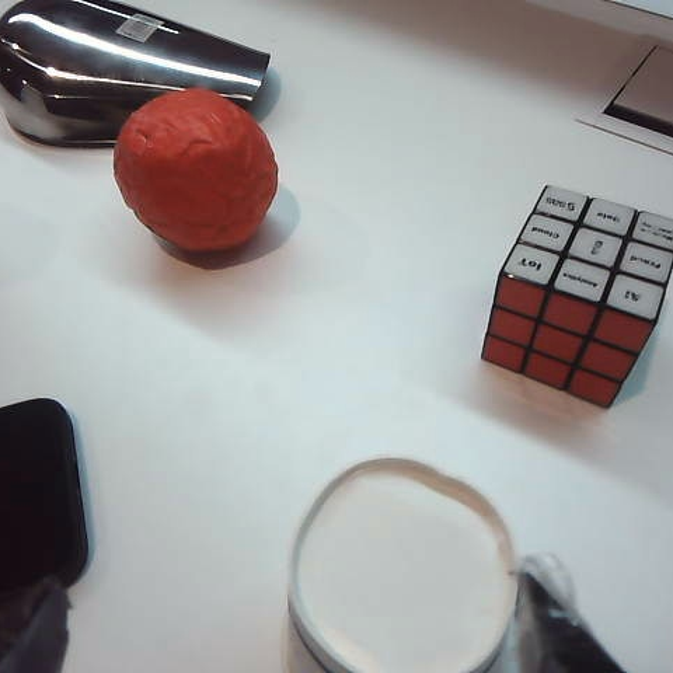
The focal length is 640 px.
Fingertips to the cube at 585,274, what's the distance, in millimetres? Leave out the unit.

181

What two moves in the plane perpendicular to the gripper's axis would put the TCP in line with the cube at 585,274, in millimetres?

92 to the right and 24 down

